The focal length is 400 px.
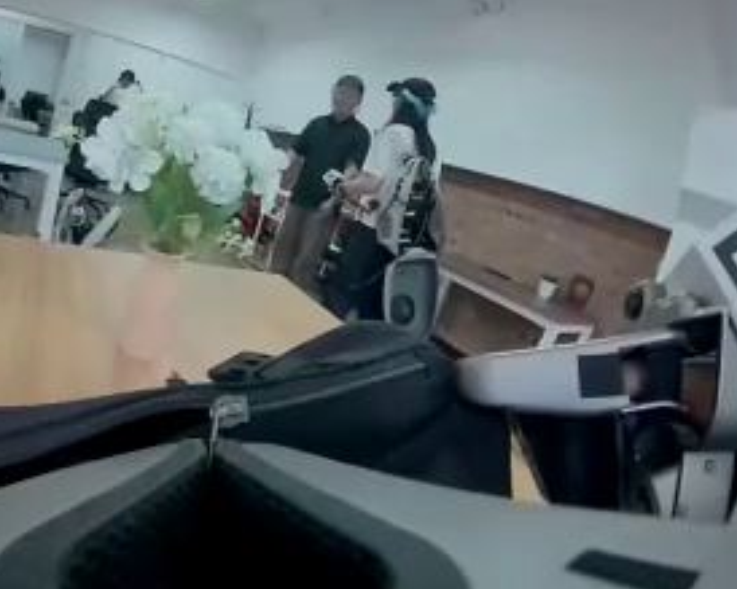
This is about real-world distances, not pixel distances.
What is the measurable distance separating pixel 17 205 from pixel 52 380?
349.5 centimetres

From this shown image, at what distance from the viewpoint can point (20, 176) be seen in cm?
248.1

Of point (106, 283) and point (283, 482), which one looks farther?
point (106, 283)

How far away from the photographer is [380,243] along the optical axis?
2.000m

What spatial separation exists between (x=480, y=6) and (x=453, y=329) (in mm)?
2572

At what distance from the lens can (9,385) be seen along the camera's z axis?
257 mm

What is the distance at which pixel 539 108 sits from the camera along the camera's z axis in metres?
2.914

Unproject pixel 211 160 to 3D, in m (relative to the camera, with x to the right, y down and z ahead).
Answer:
(-0.113, -0.102, 0.278)

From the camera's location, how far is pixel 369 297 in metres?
2.099

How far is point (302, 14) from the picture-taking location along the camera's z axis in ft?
14.561

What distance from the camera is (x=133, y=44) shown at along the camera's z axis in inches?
153.85

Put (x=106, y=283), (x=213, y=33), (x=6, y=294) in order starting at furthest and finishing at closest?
(x=213, y=33), (x=106, y=283), (x=6, y=294)

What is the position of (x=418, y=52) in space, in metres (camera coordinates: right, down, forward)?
(0.583, -2.162, 3.513)

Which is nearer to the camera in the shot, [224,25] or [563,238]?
[563,238]

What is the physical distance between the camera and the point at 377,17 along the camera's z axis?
3760 millimetres

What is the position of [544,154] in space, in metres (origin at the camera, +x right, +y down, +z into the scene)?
(1.295, -0.942, 2.931)

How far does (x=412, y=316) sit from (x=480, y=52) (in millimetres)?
2329

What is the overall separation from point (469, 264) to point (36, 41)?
5441mm

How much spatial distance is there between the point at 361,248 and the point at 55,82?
4.711 meters

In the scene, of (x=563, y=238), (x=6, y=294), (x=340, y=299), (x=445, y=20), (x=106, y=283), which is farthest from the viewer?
(x=445, y=20)

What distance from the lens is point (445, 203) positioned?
3.476m

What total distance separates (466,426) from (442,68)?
149.83 inches

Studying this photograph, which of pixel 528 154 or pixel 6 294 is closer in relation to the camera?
pixel 6 294
